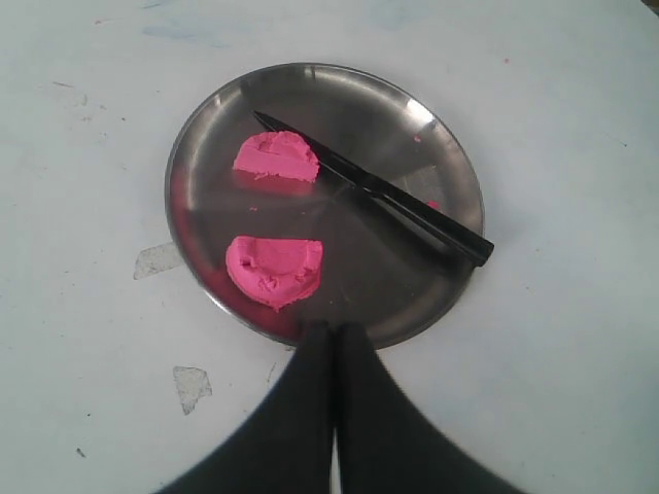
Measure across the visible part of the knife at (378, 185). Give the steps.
Actual span ≈ 22.1 cm
Opposite edges: (269, 115), (488, 257)
Span in the image = sqrt((488 - 269)^2 + (257 - 115)^2) = 261 px
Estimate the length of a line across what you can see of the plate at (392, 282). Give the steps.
Actual span ≈ 26.2 cm
Opposite edges: (166, 198), (482, 210)
Span in the image = sqrt((482 - 166)^2 + (210 - 198)^2) = 316 px
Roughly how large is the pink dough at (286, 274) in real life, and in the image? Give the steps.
Actual span ≈ 6.6 cm
Opposite edges: (228, 271), (319, 277)
Span in the image = sqrt((319 - 228)^2 + (277 - 271)^2) = 91 px
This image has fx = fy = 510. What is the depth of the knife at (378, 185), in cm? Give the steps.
Distance from the camera = focal length * actual span / span in the image = 510 * 22.1 / 261 = 43.2 cm
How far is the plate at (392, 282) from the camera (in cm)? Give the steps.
Distance from the camera = focal length * actual span / span in the image = 510 * 26.2 / 316 = 42.3 cm
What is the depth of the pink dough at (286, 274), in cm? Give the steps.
Distance from the camera = focal length * actual span / span in the image = 510 * 6.6 / 91 = 37.0 cm
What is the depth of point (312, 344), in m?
0.102
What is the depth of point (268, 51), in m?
0.483
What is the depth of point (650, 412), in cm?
39.9
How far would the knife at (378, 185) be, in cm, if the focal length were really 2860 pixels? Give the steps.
Distance from the camera = focal length * actual span / span in the image = 2860 * 22.1 / 261 = 242.2 cm
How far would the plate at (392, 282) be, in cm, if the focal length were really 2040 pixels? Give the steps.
Distance from the camera = focal length * actual span / span in the image = 2040 * 26.2 / 316 = 169.1 cm
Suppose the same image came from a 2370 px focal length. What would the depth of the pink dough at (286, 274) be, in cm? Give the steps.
Distance from the camera = focal length * actual span / span in the image = 2370 * 6.6 / 91 = 171.9 cm
